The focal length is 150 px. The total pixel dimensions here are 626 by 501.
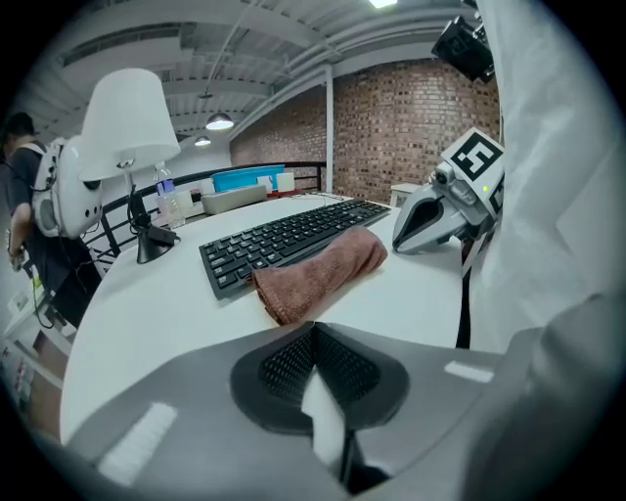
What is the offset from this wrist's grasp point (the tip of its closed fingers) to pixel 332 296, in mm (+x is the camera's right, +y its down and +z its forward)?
(11, -7, 35)

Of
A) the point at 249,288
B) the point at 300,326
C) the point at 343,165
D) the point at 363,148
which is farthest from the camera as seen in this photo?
the point at 343,165

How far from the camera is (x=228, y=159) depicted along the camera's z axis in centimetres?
483.7

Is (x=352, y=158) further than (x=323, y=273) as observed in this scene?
Yes

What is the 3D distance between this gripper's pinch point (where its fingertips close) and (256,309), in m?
0.067

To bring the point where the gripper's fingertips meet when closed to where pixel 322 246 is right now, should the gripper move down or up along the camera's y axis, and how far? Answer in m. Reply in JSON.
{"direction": "up", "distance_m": 0.061}

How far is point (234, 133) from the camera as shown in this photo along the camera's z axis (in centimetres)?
412.4

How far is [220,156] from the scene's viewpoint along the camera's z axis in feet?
14.899

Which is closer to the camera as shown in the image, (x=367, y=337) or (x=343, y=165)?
(x=367, y=337)

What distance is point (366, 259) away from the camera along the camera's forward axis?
0.165 m

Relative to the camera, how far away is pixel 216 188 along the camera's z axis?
2.300 feet

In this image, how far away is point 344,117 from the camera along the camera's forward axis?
1735 mm

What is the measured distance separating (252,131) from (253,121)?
11.23 inches

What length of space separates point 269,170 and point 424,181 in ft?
5.745

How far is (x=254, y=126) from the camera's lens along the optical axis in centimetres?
326.9

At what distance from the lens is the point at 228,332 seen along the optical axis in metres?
0.110

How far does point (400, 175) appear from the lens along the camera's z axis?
1.603 meters

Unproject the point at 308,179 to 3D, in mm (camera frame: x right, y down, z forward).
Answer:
(-95, -1324, 2576)

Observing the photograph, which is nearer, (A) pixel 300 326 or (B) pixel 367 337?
(B) pixel 367 337

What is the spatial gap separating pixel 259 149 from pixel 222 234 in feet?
14.392

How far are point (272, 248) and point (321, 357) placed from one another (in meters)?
0.147

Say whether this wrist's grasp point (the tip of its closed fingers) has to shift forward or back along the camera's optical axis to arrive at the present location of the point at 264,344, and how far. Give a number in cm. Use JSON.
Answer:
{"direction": "back", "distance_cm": 4.4}

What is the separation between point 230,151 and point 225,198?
21.365ft

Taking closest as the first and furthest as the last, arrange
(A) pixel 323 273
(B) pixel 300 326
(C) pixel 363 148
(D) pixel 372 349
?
(D) pixel 372 349
(B) pixel 300 326
(A) pixel 323 273
(C) pixel 363 148

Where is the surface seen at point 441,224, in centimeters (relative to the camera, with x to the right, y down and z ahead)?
(16.5, -3.4, 15.5)

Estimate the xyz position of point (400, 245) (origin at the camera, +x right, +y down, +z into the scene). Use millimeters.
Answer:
(128, -9, 200)

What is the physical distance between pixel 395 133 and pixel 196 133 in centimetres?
602.2
